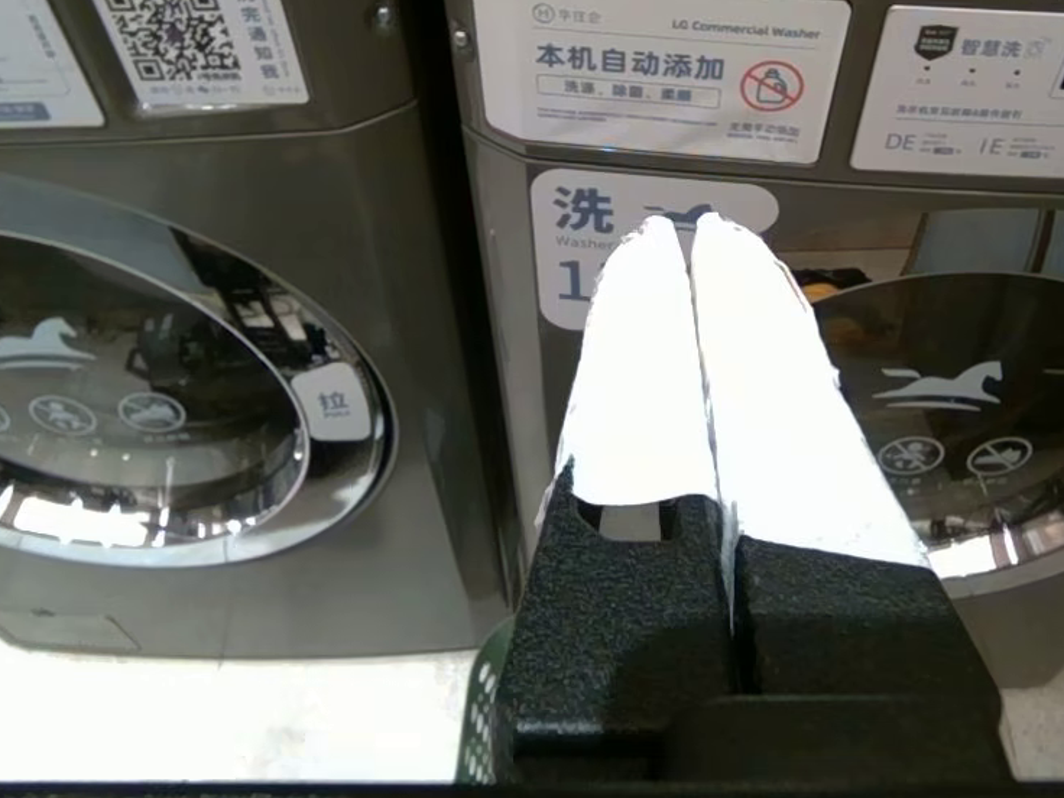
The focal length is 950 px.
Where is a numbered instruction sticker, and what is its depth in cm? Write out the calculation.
Location: (622, 67)
Edges: (478, 51), (834, 84)
Size in pixels = sqrt((834 - 478)^2 + (84 - 51)^2) = 358 px
True size: about 19.0 cm
Depth = focal length * true size / size in pixels = 950 * 19.0 / 358 = 50.4 cm
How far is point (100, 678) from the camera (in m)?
1.20
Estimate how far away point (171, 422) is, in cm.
81.8
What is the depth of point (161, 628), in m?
1.12
